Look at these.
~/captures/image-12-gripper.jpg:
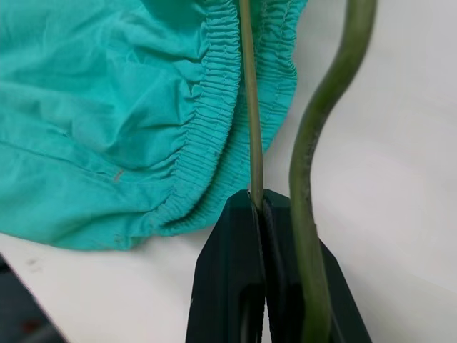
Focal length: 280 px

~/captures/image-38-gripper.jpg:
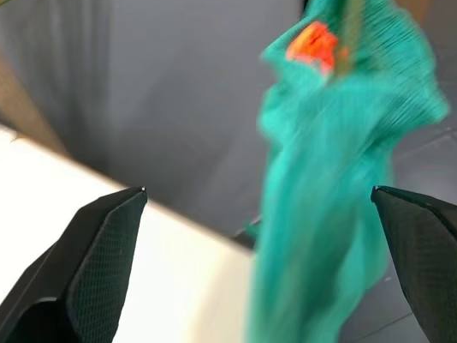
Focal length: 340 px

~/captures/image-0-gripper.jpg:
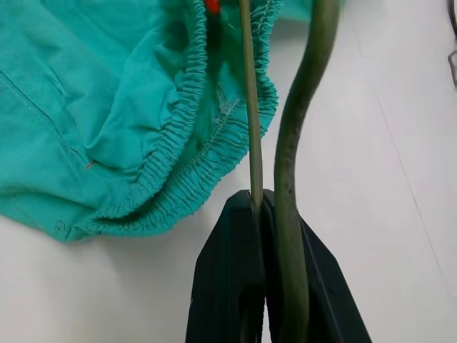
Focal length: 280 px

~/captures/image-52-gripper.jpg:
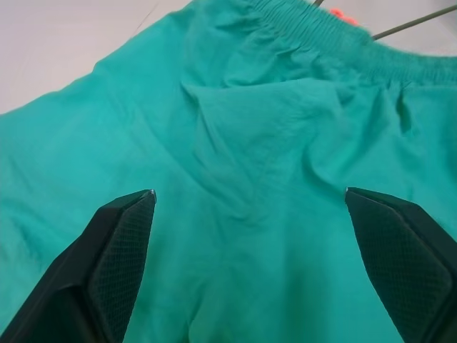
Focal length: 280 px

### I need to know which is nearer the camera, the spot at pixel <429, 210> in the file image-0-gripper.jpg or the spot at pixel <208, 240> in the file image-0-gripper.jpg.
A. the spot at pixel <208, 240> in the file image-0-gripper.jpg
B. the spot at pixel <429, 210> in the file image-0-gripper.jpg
A. the spot at pixel <208, 240> in the file image-0-gripper.jpg

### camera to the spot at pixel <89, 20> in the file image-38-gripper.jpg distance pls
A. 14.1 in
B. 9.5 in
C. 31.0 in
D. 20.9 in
D. 20.9 in

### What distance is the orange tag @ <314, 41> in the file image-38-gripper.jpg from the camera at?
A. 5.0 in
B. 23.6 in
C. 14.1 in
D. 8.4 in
A. 5.0 in

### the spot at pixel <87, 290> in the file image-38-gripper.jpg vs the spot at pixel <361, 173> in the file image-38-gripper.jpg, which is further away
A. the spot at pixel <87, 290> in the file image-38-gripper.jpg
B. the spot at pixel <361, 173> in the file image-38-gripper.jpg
B. the spot at pixel <361, 173> in the file image-38-gripper.jpg

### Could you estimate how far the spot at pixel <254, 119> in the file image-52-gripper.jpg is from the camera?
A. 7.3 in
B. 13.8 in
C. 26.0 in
A. 7.3 in

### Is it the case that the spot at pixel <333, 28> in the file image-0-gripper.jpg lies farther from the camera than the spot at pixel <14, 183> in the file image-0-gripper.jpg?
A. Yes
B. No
B. No

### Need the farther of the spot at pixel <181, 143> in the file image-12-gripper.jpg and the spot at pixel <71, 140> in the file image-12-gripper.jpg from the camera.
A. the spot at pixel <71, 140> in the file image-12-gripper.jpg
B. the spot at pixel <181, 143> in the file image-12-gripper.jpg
A. the spot at pixel <71, 140> in the file image-12-gripper.jpg

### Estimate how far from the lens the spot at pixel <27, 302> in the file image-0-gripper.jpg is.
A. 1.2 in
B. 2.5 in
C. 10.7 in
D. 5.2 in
D. 5.2 in

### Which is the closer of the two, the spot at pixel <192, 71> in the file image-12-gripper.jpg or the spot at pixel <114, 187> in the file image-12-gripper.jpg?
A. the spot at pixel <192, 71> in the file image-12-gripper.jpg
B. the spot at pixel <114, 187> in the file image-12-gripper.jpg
A. the spot at pixel <192, 71> in the file image-12-gripper.jpg

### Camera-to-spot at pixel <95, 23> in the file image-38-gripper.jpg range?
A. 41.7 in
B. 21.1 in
B. 21.1 in

